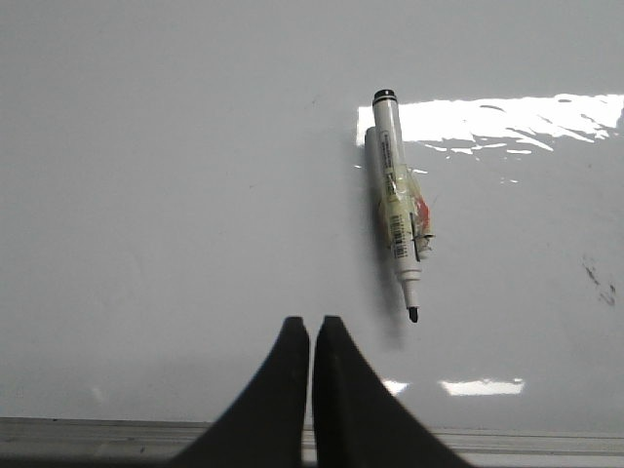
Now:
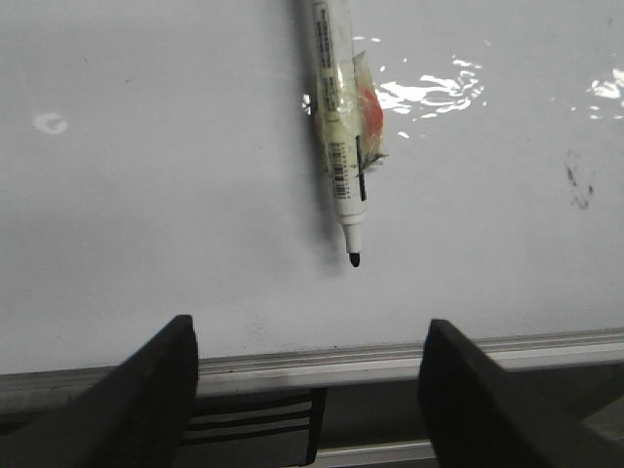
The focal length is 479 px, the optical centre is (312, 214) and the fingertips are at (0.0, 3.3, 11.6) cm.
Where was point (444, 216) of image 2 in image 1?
[488, 301]
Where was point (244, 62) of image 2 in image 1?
[329, 178]
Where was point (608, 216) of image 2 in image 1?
out of view
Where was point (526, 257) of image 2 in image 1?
[569, 346]
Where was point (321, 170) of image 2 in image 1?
[384, 251]
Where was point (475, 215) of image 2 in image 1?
[514, 302]
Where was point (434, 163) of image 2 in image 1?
[474, 256]
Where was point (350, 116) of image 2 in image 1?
[405, 198]
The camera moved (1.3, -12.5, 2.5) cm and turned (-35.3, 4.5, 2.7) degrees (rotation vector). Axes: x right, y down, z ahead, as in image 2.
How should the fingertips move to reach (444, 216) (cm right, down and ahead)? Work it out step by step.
Same point in image 1: (488, 301)
Lens distortion: small
With the camera's turn undone = (488, 301) rotated by (35.3, -4.5, -2.7) degrees = (456, -16)
Disparity in y = -16 - 216 = -232 px
Pixels from centre = -16 - 214 = -230 px
Depth = (focal length * move down - pixels from centre * move ahead) / disparity = (479 * (-12.5) - (-230) * 2.5) / (-232) = (-5987.5 - (-575)) / (-232) = -5412.5 / (-232) = 23.3 cm
Right of the camera = (x - centre x) * depth / focal length = (444 - 312) * 23.3 / 479 = 6.4 cm
Down from the camera = (y - centre y) * depth / focal length = (216 - 214) * 23.3 / 479 = 0.1 cm
Offset = (right, down, depth) - fingertips = (6.4, 0.1, 23.3) - (0.0, 3.3, 11.6) = (6.4, -3.2, 11.7) cm
Is that point where the fingertips would close? no
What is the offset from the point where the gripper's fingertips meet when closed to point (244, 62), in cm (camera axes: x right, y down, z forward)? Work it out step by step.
Same point in image 1: (329, 178)
Lens distortion: small
With the camera's turn undone = (329, 178) rotated by (35.3, -4.5, -2.7) degrees = (279, -182)
Disparity in y = -182 - 62 = -244 px
Pixels from centre = -182 - 214 = -396 px
Depth = (focal length * move down - pixels from centre * move ahead) / disparity = (479 * (-12.5) - (-396) * 2.5) / (-244) = (-5987.5 - (-990)) / (-244) = -4997.5 / (-244) = 20.5 cm
Right of the camera = (x - centre x) * depth / focal length = (244 - 312) * 20.5 / 479 = -2.9 cm
Down from the camera = (y - centre y) * depth / focal length = (62 - 214) * 20.5 / 479 = -6.5 cm
Offset = (right, down, depth) - fingertips = (-2.9, -6.5, 20.5) - (0.0, 3.3, 11.6) = (-2.9, -9.8, 8.9) cm
Is that point where the fingertips would close? no
